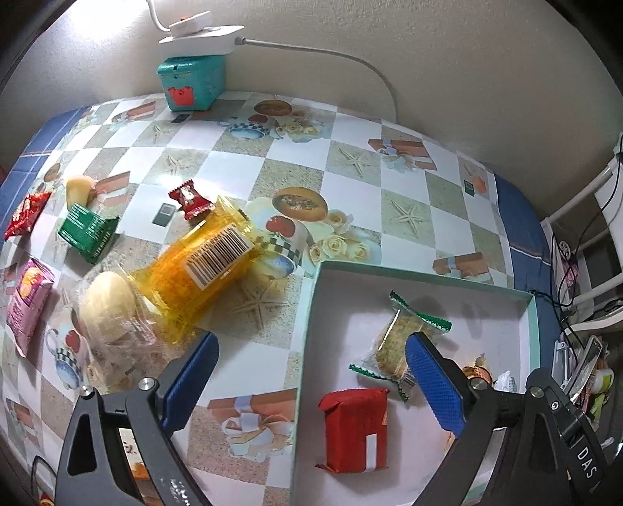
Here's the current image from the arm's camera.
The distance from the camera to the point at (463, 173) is 11.5in.
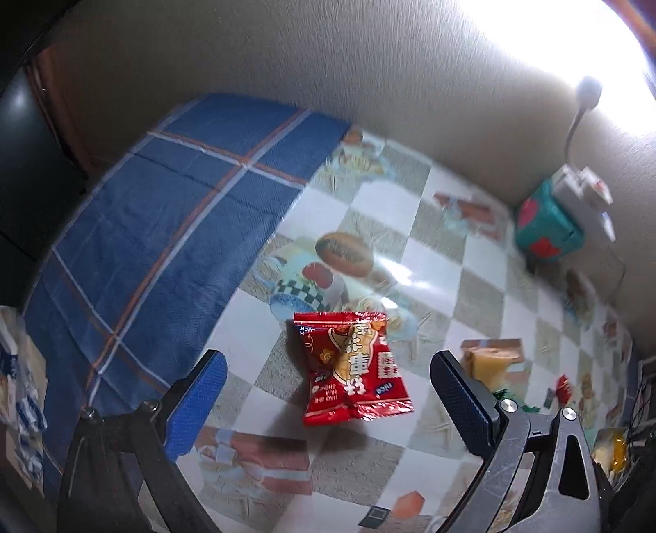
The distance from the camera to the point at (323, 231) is 9.0in.
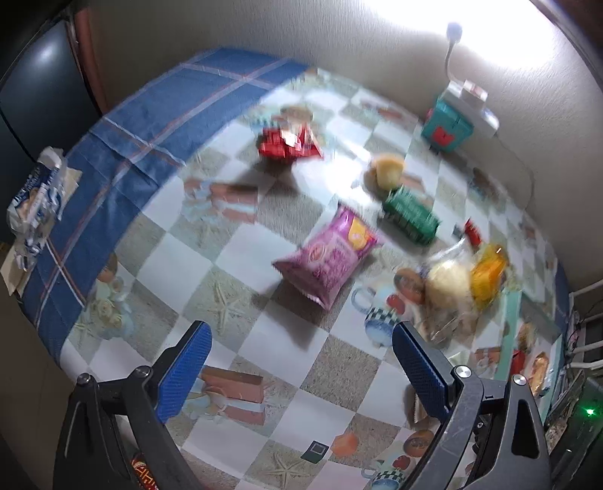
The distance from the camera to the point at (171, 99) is 11.5in.
